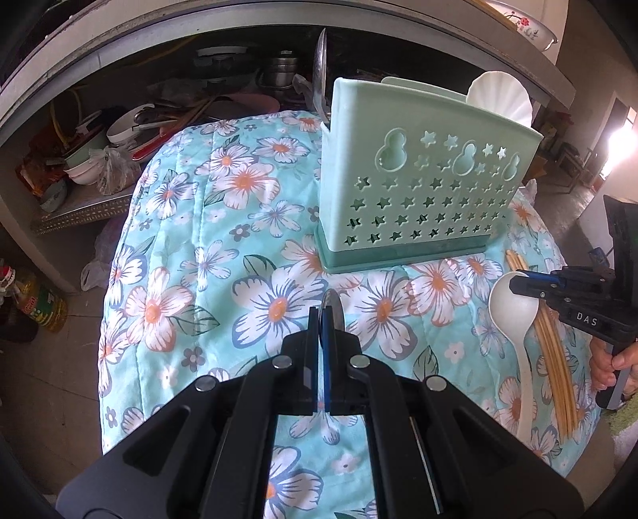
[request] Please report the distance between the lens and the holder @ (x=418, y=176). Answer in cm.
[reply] The holder @ (x=418, y=176) sits about 14.4 centimetres away.
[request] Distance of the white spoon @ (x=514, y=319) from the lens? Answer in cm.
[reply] It's about 17.2 centimetres away.
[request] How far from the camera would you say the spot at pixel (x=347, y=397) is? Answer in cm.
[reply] Depth: 6.7 centimetres.
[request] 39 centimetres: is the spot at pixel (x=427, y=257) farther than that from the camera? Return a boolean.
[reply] False
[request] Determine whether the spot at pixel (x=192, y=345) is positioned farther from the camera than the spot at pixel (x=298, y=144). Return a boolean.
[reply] False
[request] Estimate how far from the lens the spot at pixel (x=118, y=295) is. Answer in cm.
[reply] I'd say 16.1 centimetres.
